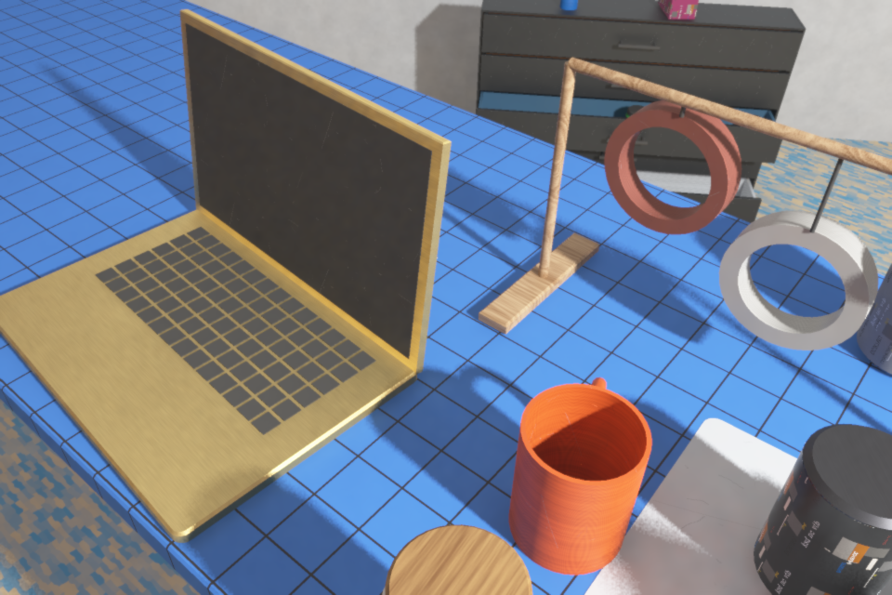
[request] Which one is less deep in the scene, the mug seen at (584,450) or the laptop seen at (247,288)?
[reply] mug
[request] Let me know the depth of the point at (800,522). In inches, please. Digits only.
[reply] 17.7
[request] From the laptop seen at (247,288), how far is the mug seen at (584,450) in inches? Digits only.
[reply] 13.4
[request] What's the depth to the point at (119,341) in inches? Digits only.
[reply] 25.3
[request] Camera-wise, the point at (532,463) or the point at (194,40), which is closer?
[reply] point at (532,463)
[request] the camera and the point at (257,133) more than 40 in apart?
[reply] No.
